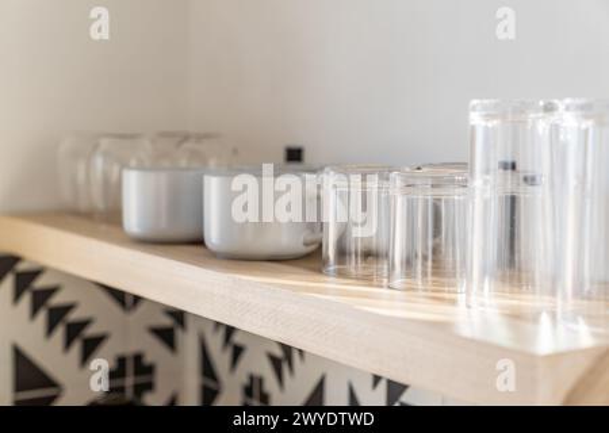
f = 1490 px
In camera coordinates, the stacked clear glass @ (x=510, y=206) has a depth of 3 feet.
The spot at (x=362, y=60) and the spot at (x=364, y=311) differ in depth, and the closer of them is the spot at (x=364, y=311).
In the real scene, the spot at (x=283, y=361) and the stacked clear glass @ (x=510, y=206) are separated by 2 feet, point to point.
In camera coordinates, the spot at (x=283, y=361) has a depth of 5 feet.
The spot at (x=333, y=91) is at a depth of 5 feet.
